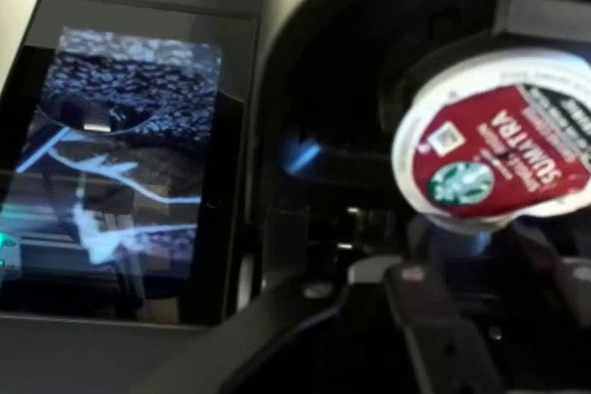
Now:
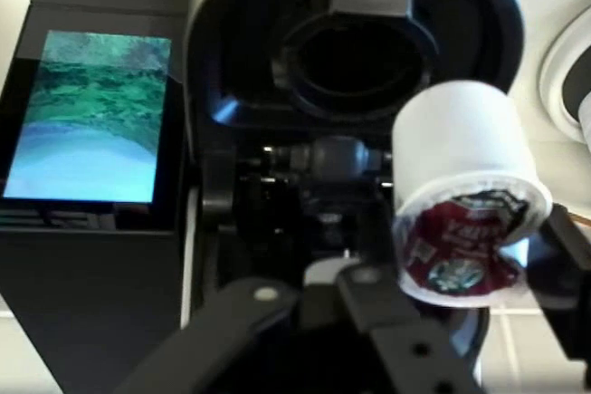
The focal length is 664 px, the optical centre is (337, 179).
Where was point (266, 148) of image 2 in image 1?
[351, 210]
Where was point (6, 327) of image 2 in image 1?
hidden
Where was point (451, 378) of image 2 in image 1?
on the gripper
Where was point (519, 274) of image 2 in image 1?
moved
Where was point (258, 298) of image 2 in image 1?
on the gripper
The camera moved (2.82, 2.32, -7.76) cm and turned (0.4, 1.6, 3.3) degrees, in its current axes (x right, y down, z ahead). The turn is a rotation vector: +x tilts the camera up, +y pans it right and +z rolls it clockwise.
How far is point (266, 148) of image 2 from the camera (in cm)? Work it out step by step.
Match in image 1: (351, 210)
Lens distortion: small
With the camera's turn undone = (351, 210) rotated by (-0.4, -1.6, -3.3) degrees = (334, 214)
Shift in x = 334 - 266 = 68 px
Pixels from centre = 334 - 337 = -3 px
Depth = (focal length × move right - pixels from centre × move ahead) / shift = (664 × 2.82 - (-3) × (-7.76)) / 68 = (1872.48 - 23.28) / 68 = 1849.2 / 68 = 27.2 cm
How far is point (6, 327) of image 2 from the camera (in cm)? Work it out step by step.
Match in image 1: hidden, so can't triangulate
Depth by eye ≈ 58.7 cm
